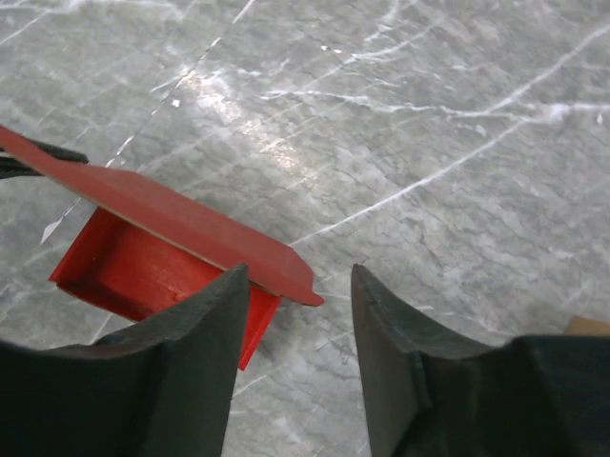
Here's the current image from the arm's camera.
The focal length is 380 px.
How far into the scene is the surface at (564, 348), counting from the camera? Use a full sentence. From where the picture was taken, the surface at (564, 348) is about 3.3 centimeters away.
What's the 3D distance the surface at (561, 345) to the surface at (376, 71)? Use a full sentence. Between the surface at (561, 345) and the surface at (376, 71), the distance is 27.9 centimeters.
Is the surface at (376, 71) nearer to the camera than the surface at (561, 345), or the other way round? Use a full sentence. Of the surface at (561, 345) and the surface at (376, 71), the lower depth value goes to the surface at (561, 345).
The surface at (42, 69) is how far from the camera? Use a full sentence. The depth of the surface at (42, 69) is 29.8 centimeters.
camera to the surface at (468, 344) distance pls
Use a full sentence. From the viewpoint of this photo, the surface at (468, 344) is 7.1 centimeters away.
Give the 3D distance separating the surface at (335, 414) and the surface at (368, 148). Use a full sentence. The surface at (335, 414) and the surface at (368, 148) are 19.5 centimeters apart.
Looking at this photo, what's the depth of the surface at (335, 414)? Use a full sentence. The estimated depth of the surface at (335, 414) from the camera is 26.7 centimeters.
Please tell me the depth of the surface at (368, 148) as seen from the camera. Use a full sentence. The picture puts the surface at (368, 148) at a depth of 27.7 centimeters.
